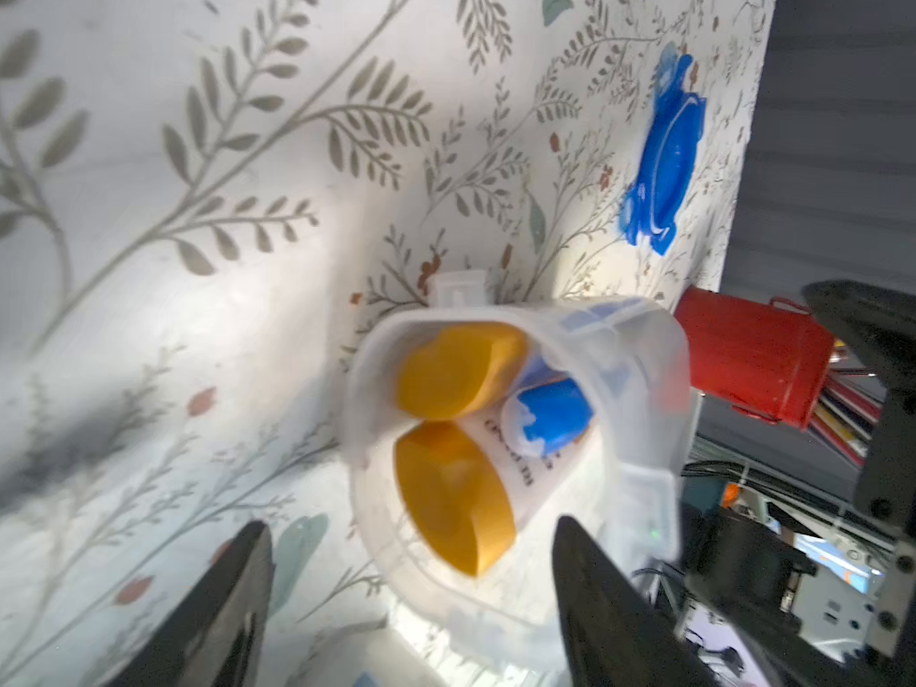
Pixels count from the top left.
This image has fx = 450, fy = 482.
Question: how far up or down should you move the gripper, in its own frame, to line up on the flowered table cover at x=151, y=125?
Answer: 7.5 centimetres up

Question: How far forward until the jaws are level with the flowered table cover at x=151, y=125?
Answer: 2.5 centimetres

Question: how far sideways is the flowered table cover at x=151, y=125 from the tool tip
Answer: 4.7 centimetres left

